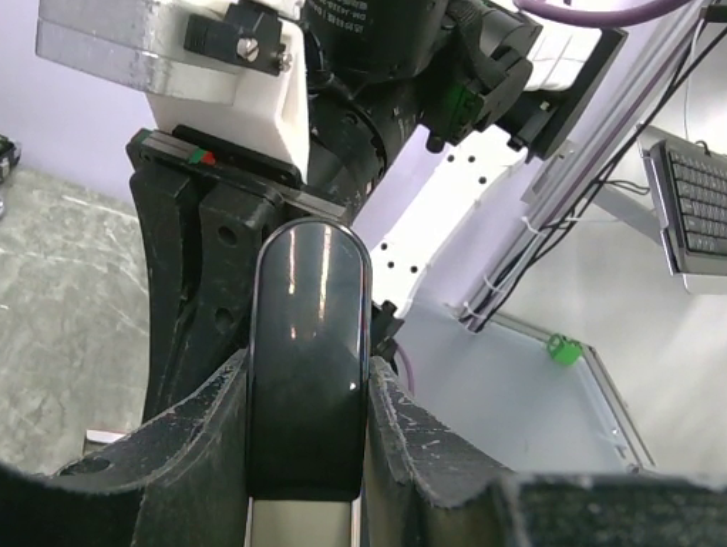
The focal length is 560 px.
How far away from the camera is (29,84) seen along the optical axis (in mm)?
689

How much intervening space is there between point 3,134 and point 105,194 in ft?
0.479

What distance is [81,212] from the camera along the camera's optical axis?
26.91 inches

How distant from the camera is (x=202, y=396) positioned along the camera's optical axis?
0.104m

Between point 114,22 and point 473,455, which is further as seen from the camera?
point 114,22

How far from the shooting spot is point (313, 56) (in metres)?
0.221

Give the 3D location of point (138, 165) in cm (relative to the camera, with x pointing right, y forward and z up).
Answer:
(-7.6, 18.5, 3.6)

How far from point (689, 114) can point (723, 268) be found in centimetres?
22.4

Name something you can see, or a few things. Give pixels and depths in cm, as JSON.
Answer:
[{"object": "stapler", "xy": [306, 368], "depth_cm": 11.9}]

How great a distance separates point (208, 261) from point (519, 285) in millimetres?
849

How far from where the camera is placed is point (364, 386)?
0.398 ft

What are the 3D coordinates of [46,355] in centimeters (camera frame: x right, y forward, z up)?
(-29.4, 49.6, -7.6)

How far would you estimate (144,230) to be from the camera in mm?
187

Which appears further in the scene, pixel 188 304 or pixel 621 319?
pixel 621 319

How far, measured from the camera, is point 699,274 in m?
0.603

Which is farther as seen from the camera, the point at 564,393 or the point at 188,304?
the point at 564,393

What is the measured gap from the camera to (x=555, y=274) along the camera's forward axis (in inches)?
38.11

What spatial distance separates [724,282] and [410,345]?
0.378 meters
